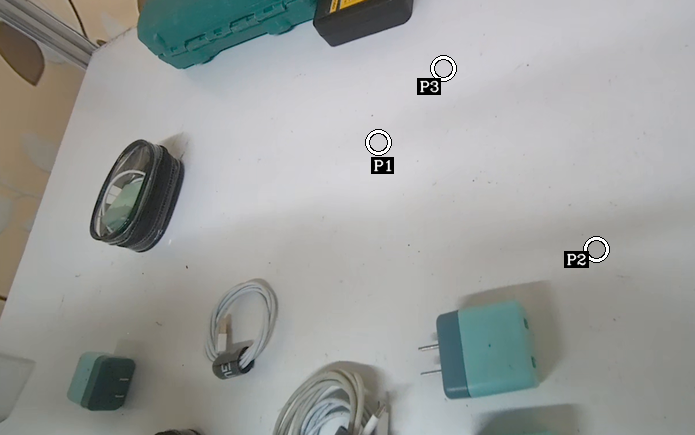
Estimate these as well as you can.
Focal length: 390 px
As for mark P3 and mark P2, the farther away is mark P3.
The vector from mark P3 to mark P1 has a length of 7 centimetres.
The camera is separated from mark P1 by 31 centimetres.
